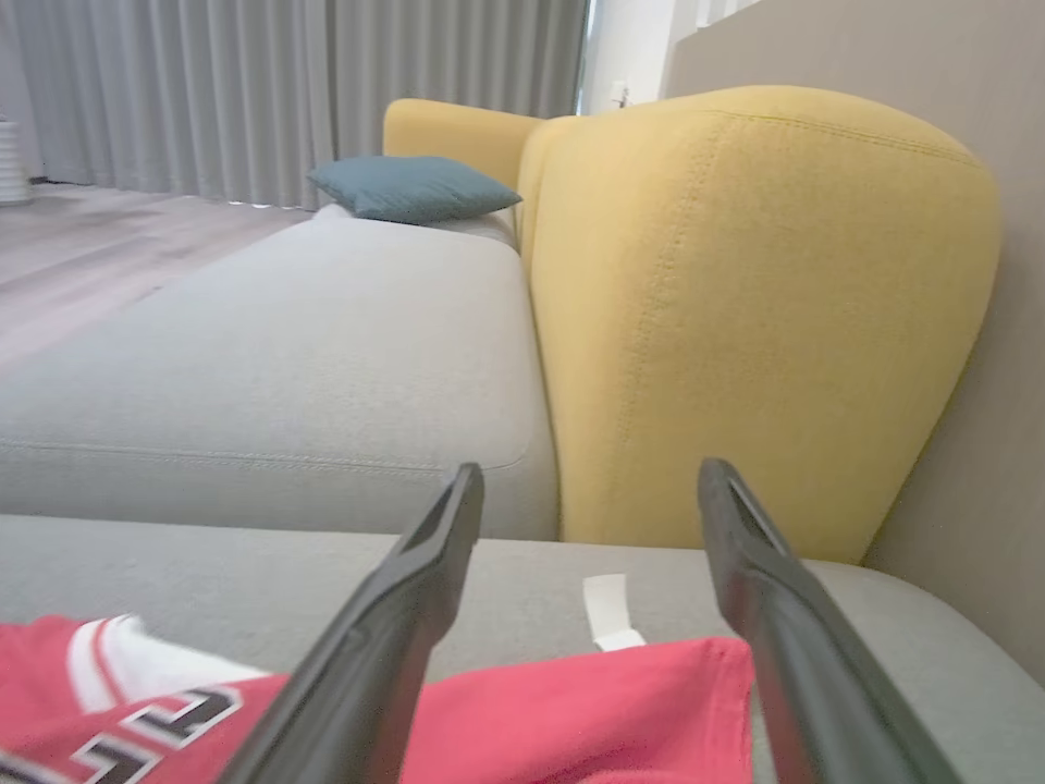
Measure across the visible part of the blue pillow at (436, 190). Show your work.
Real span ≈ 54.3 cm
Endpoints: (321, 188), (514, 192)
Span in pixels = √((514 − 321)² + (192 − 188)²) = 193 px
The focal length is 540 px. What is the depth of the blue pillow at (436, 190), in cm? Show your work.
Distance from the camera = focal length × real span ÷ span in pixels = 540 × 54.3 ÷ 193 = 151.9 cm
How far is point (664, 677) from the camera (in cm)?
23.8
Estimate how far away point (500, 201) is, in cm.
155.5
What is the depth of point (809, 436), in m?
0.44
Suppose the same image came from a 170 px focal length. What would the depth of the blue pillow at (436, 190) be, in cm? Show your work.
Distance from the camera = focal length × real span ÷ span in pixels = 170 × 54.3 ÷ 193 = 47.8 cm
